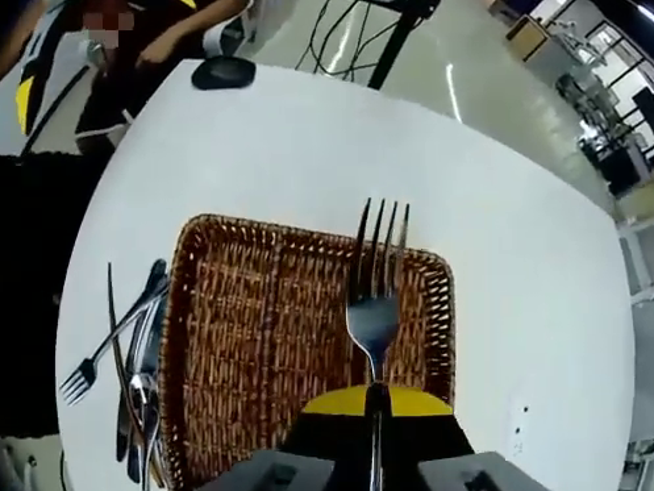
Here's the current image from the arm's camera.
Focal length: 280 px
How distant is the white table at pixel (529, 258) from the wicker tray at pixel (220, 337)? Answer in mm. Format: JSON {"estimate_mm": 440}
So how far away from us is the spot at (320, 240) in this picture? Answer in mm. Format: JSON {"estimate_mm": 243}
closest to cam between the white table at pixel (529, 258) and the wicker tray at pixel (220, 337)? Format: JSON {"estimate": "wicker tray"}
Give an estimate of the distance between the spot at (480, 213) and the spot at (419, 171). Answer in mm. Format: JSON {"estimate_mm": 112}
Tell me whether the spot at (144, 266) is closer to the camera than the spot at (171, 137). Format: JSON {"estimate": true}
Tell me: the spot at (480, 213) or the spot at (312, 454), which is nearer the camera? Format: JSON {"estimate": "spot at (312, 454)"}
